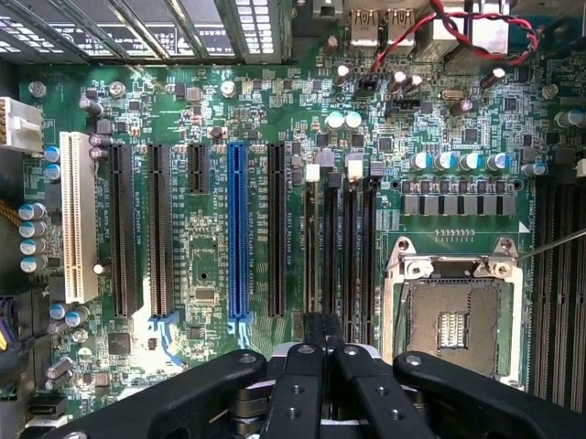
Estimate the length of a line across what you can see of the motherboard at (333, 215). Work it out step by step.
Actual size: about 27.2 cm
Opposite edges: (26, 237), (535, 202)
Apparent size = sqrt((535 - 26)^2 + (237 - 202)^2) = 510 px
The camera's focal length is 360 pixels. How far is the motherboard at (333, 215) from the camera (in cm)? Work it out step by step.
Distance from the camera = focal length * actual size / apparent size = 360 * 27.2 / 510 = 19.2 cm
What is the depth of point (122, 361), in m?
0.198
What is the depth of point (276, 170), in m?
0.188
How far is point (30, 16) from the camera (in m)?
0.144
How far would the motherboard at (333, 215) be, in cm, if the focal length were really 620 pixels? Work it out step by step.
Distance from the camera = focal length * actual size / apparent size = 620 * 27.2 / 510 = 33.1 cm
